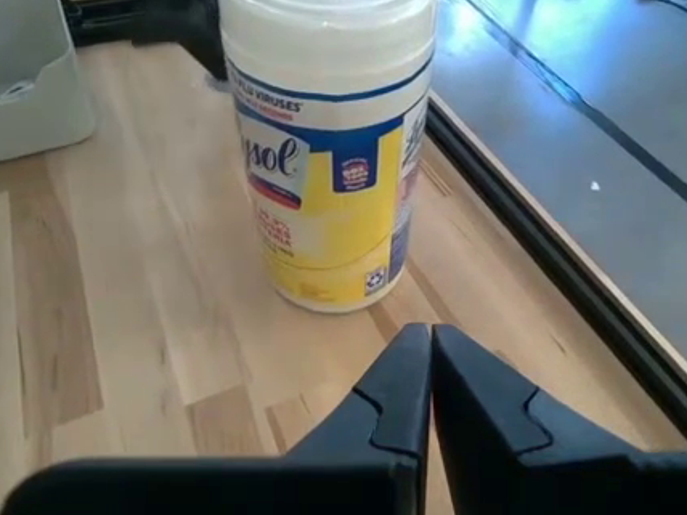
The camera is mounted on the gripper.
In camera coordinates, the tub at (325,133) has a depth of 248 mm.
The z-distance from the camera to point (559,180) is 1794 mm.
The vector from the tub at (325,133) to point (552,510) has a length of 220 mm.
The estimated depth of point (552,510) from the camera is 46 mm.
The straight-line distance between point (4,121) and point (658,172) is 2008 mm.
As the crow flies, point (578,116) to point (363,26) is 2112 mm.
